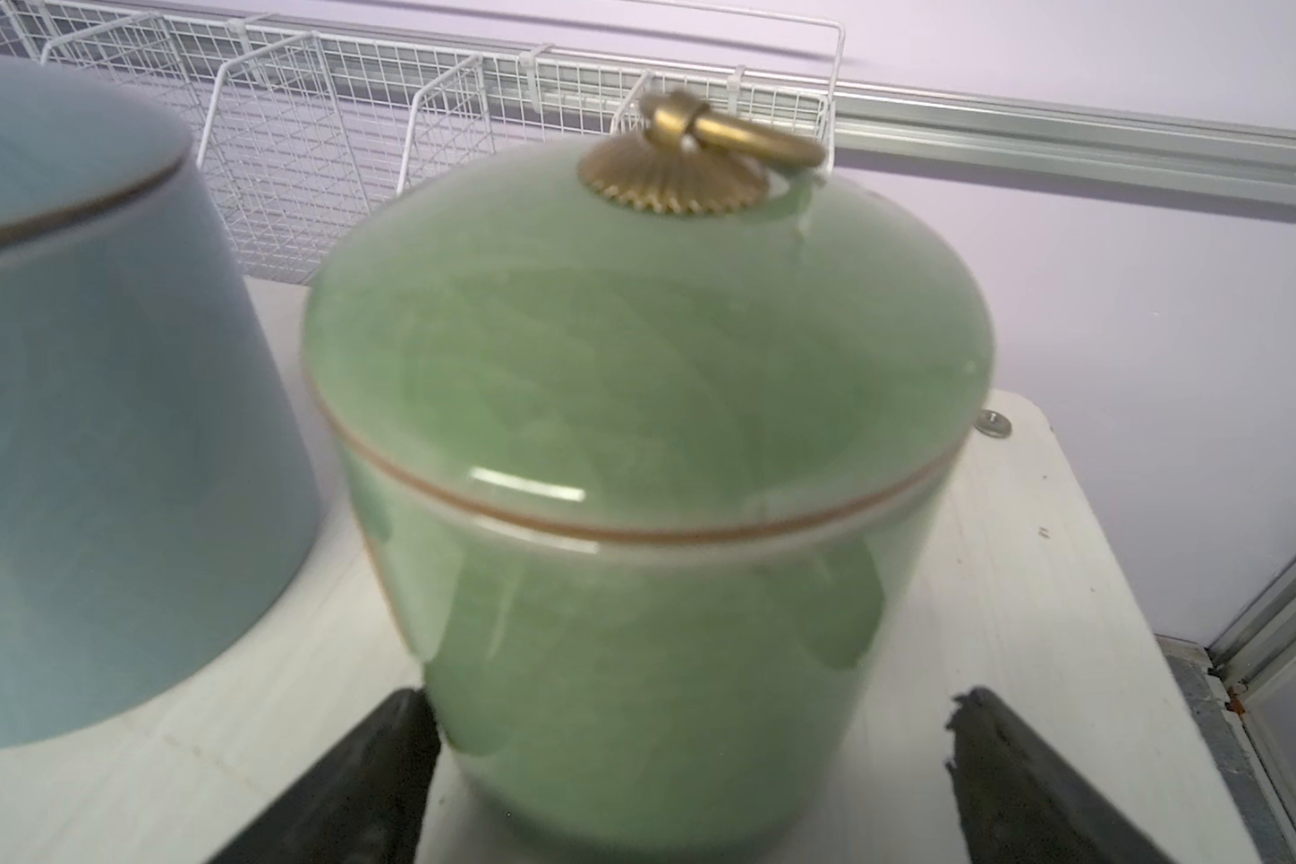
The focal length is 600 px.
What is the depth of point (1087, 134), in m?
0.322
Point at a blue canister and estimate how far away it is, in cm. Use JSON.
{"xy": [9, 468], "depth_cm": 8.4}
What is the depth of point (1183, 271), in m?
0.373
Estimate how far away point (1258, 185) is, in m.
0.317
